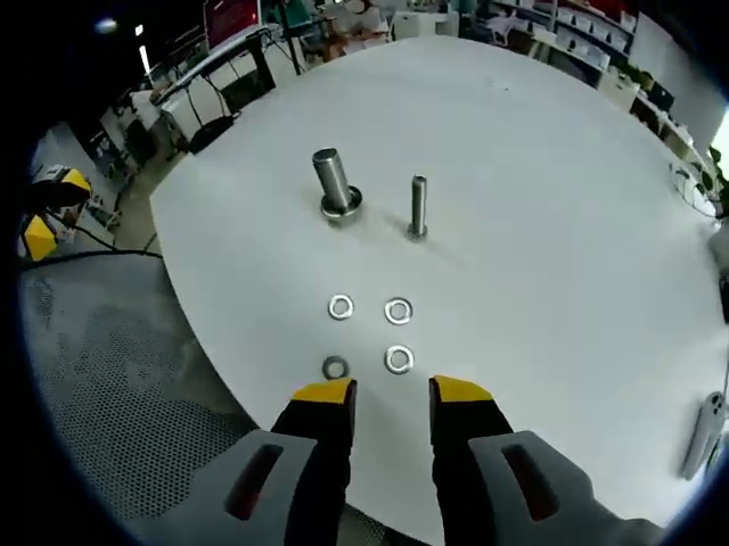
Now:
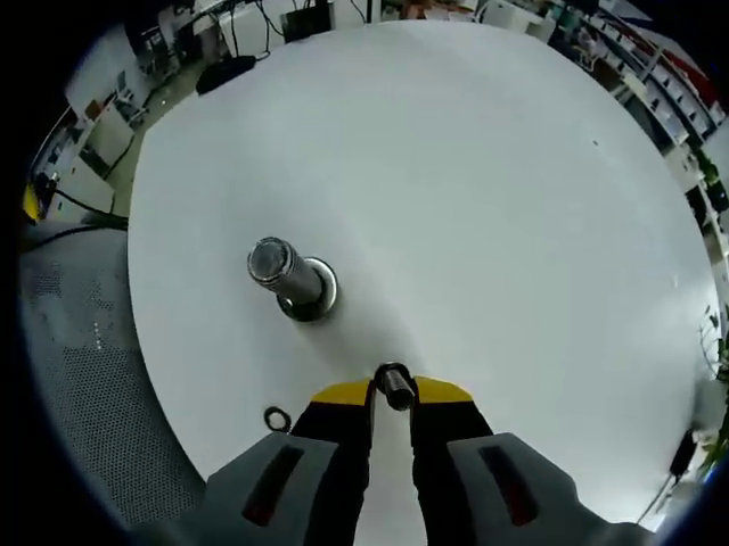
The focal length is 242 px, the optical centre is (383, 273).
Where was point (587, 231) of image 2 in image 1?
[516, 137]
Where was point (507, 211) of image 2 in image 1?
[451, 141]
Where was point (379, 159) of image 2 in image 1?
[359, 141]
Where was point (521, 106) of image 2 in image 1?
[441, 86]
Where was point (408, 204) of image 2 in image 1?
[386, 155]
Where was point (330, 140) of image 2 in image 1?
[322, 142]
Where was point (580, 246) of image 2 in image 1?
[513, 145]
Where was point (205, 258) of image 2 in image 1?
[253, 229]
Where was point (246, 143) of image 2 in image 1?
[260, 162]
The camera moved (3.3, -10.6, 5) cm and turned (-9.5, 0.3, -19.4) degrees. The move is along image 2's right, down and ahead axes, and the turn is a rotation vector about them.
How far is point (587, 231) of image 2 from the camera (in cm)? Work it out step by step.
Match in image 1: (516, 137)
Lens distortion: too large to triangulate
Depth ≈ 16.5 cm
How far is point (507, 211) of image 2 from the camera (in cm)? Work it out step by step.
Match in image 1: (451, 141)
Lens distortion: too large to triangulate
Depth ≈ 16.4 cm
